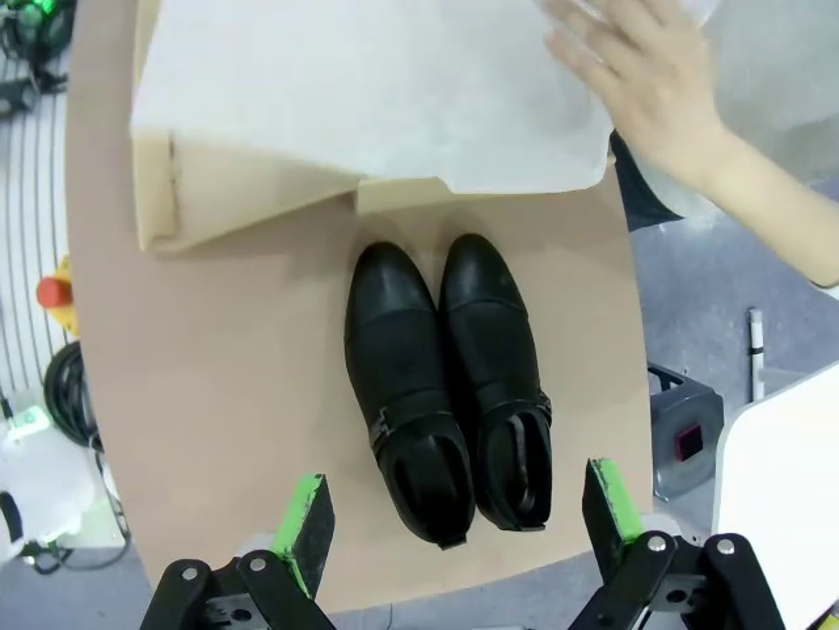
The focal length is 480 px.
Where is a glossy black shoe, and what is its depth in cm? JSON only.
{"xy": [391, 334], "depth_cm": 38.7}
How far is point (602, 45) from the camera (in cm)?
21.3
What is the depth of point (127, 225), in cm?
41.8
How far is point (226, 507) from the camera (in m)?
0.432
